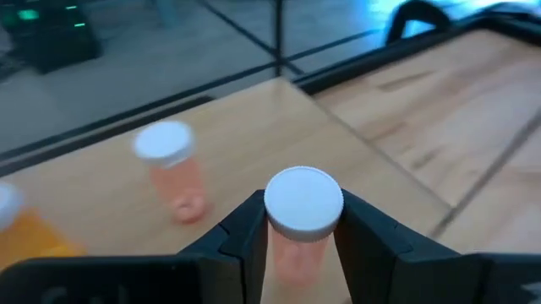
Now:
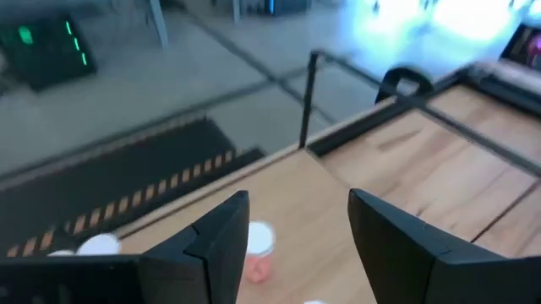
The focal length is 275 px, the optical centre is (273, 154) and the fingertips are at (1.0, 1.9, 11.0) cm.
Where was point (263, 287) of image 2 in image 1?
[194, 226]
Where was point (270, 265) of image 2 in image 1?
[207, 198]
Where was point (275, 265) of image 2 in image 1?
[215, 198]
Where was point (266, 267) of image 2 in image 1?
[202, 200]
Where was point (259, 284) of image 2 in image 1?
[190, 223]
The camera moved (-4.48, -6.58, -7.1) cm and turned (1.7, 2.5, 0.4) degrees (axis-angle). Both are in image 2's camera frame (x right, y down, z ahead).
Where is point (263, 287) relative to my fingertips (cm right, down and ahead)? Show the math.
In image 1: (194, 226)
Lens distortion: small
With the camera's turn undone = (194, 226) rotated by (-1.7, -2.5, -0.4) degrees = (181, 236)
Shift in x = 181 - 263 = -82 px
Pixels from centre = 181 - 273 = -92 px
Depth = (focal length × move right - pixels from centre × move ahead) / shift = (275 × (-4.48) - (-92) × (-7.1)) / (-82) = (-1232 - 653.2) / (-82) = -1885.2 / (-82) = 23.0 cm
Right of the camera = (x - centre x) × depth / focal length = (263 - 273) × 23.0 / 275 = -0.8 cm
Down from the camera = (y - centre y) × depth / focal length = (287 - 154) × 23.0 / 275 = 11.1 cm
Offset = (right, down, depth) - fingertips = (-0.8, 11.1, 23.0) - (1.0, 1.9, 11.0) = (-1.8, 9.2, 12.0) cm
Is that point where the fingertips would close? no
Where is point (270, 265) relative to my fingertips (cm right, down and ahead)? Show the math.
In image 1: (207, 198)
Lens distortion: small
With the camera's turn undone = (207, 198) rotated by (-1.7, -2.5, -0.4) degrees = (194, 207)
Shift in x = 194 - 270 = -76 px
Pixels from centre = 194 - 273 = -79 px
Depth = (focal length × move right - pixels from centre × move ahead) / shift = (275 × (-4.48) - (-79) × (-7.1)) / (-76) = (-1232 - 560.9) / (-76) = -1792.9 / (-76) = 23.6 cm
Right of the camera = (x - centre x) × depth / focal length = (270 - 273) × 23.6 / 275 = -0.3 cm
Down from the camera = (y - centre y) × depth / focal length = (265 - 154) × 23.6 / 275 = 9.5 cm
Offset = (right, down, depth) - fingertips = (-0.3, 9.5, 23.6) - (1.0, 1.9, 11.0) = (-1.3, 7.6, 12.6) cm
Is that point where the fingertips would close? no
